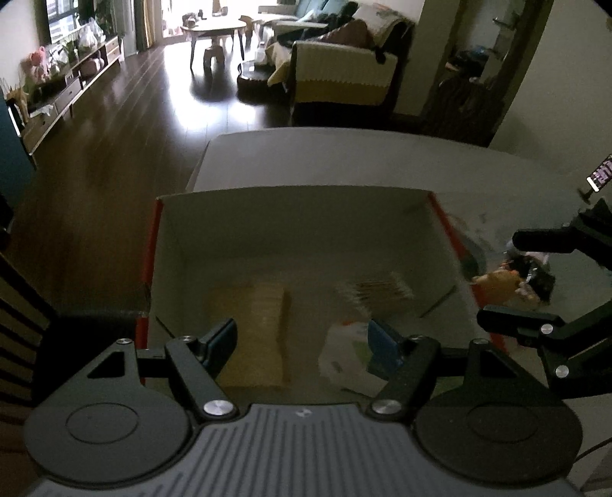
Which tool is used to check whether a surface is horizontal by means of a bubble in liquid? A spirit level
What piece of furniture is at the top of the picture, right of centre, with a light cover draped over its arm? A sofa
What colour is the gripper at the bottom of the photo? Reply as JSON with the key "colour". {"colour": "black"}
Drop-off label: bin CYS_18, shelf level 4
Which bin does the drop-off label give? The label gives bin CYS_18.
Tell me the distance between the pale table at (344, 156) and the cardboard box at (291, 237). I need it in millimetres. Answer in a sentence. That's roughly 236 mm.
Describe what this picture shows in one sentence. A dark robotic gripper is held over an open box with a few items inside, with a dim living room in the background.
